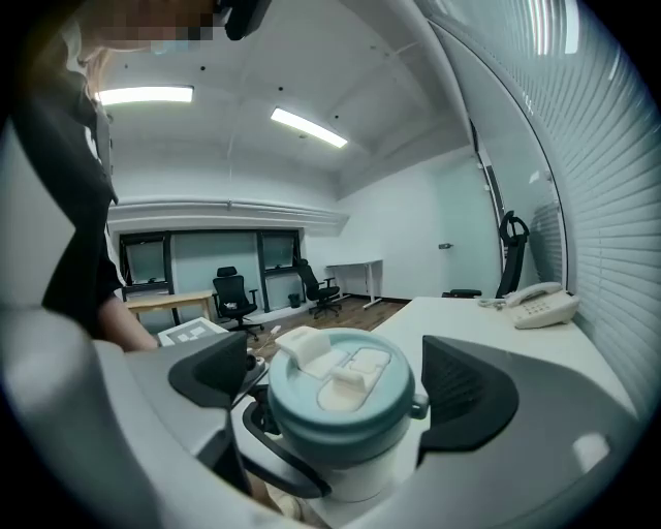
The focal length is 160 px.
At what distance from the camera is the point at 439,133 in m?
1.917

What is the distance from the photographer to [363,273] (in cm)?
346.0

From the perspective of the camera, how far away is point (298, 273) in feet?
9.596

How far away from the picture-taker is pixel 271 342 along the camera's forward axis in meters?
1.935

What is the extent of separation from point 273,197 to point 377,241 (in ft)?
7.597

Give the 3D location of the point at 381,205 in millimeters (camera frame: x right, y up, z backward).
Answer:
(980, 1140, -3007)

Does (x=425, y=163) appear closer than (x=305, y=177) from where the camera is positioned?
Yes

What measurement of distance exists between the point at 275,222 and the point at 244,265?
1.043 metres

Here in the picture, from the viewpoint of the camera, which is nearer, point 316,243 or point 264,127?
point 264,127

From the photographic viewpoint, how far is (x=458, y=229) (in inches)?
78.01

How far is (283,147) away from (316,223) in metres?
1.798

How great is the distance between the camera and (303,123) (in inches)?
65.70

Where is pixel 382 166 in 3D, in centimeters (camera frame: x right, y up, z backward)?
(102.0, 195.9, -287.7)

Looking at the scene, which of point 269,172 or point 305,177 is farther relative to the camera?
point 305,177

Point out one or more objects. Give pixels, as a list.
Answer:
- teal lid (340, 404)

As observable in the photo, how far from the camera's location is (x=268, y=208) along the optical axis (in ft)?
8.095

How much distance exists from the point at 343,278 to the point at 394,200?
2186 mm

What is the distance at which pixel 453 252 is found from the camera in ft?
6.786
